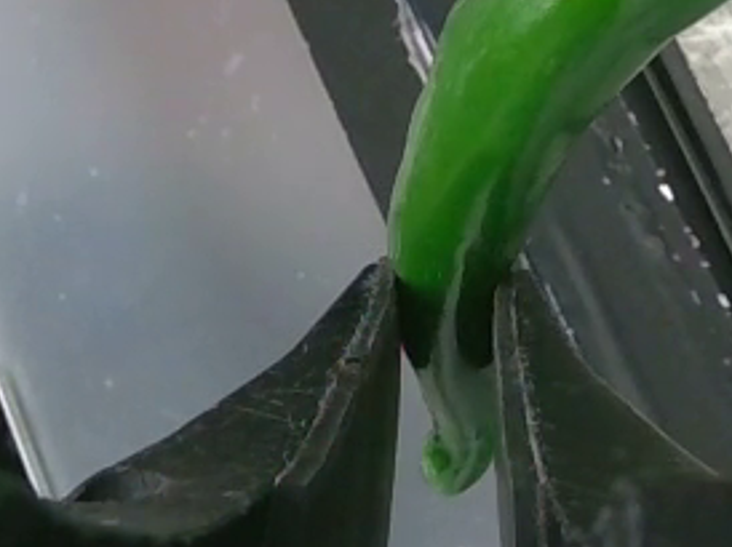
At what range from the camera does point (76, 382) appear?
2.018 feet

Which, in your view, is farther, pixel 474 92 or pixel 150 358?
pixel 150 358

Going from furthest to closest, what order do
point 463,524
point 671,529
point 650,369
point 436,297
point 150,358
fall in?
point 150,358 > point 463,524 > point 650,369 > point 436,297 > point 671,529

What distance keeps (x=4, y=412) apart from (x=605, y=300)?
45.2 centimetres

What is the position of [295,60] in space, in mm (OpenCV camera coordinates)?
(-29, -88, 432)

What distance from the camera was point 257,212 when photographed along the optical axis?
46.8 cm

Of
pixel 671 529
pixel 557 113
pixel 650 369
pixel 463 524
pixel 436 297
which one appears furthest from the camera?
pixel 463 524

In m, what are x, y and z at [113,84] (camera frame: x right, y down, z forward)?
(-0.124, -0.095, 0.530)

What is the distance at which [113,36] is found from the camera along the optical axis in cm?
52.3

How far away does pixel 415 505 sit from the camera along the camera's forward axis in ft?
1.430

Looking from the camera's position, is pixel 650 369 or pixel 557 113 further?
pixel 650 369

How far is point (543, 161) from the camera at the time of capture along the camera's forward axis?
0.122 metres

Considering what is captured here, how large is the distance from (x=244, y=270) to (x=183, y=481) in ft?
1.340

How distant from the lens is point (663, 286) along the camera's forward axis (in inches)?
12.98

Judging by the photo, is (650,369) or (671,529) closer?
(671,529)

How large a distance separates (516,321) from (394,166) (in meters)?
0.285

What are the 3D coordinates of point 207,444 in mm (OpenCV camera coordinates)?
(-12, 13, 87)

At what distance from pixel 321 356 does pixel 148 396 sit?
0.468m

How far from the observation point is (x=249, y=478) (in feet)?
0.255

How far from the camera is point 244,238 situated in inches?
18.82

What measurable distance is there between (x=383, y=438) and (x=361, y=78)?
305mm

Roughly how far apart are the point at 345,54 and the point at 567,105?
0.990 feet

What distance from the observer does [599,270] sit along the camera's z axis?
346 mm
